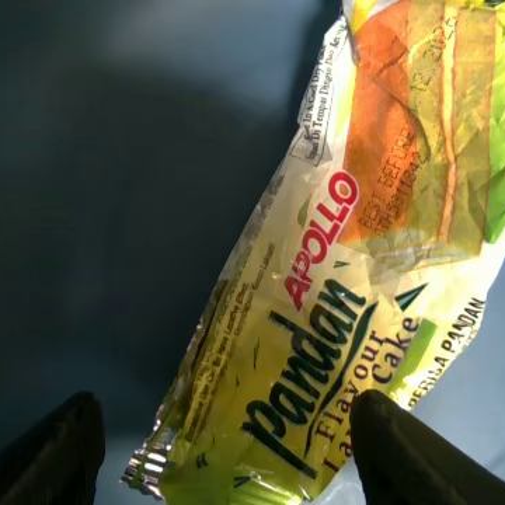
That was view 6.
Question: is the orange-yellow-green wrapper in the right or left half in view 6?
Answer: right

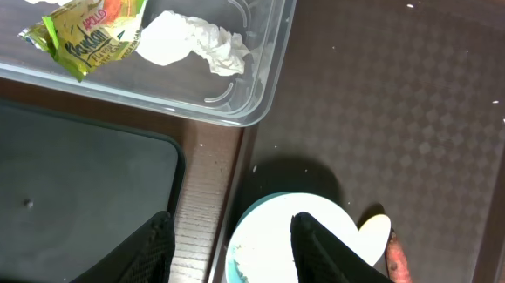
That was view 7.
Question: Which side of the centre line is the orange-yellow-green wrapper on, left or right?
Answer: left

